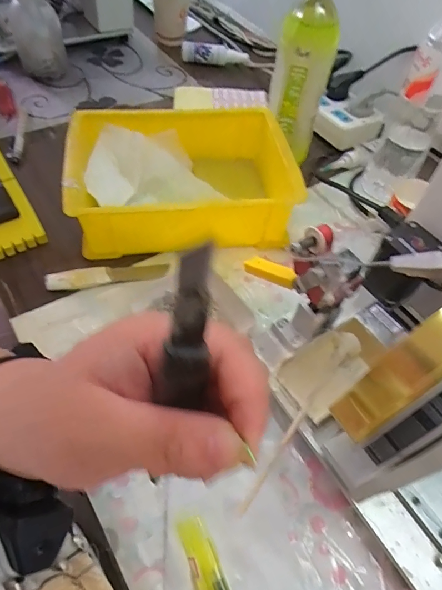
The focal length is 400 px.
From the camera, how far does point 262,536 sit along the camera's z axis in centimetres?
28.9

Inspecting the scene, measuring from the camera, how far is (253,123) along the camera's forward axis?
20.66 inches

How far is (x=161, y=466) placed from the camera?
5.02 inches

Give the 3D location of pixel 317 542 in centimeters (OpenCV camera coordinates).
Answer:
(7.1, 18.2, 29.3)

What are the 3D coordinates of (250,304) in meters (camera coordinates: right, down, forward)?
(0.031, 0.010, 0.419)

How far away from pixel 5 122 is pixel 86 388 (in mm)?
587

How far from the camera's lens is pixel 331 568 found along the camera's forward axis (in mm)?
286

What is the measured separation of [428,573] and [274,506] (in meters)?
0.110

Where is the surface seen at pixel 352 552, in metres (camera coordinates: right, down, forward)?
(0.097, 0.189, 0.293)

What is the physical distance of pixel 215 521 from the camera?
11.39 inches

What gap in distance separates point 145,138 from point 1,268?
229 mm

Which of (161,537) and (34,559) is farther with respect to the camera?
(161,537)

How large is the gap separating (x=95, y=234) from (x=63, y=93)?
368 millimetres

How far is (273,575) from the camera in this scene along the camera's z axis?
279 mm

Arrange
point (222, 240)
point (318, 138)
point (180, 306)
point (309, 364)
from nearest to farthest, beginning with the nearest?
point (180, 306) < point (309, 364) < point (222, 240) < point (318, 138)

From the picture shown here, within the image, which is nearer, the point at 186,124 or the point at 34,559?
the point at 34,559

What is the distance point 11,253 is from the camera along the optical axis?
43.4 cm

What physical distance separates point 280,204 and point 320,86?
0.543ft

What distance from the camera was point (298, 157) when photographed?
21.11 inches

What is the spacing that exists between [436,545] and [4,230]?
1.573 ft

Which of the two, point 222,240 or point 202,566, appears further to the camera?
point 222,240

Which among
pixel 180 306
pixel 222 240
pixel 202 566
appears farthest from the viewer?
pixel 222 240

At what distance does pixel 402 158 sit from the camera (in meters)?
0.487
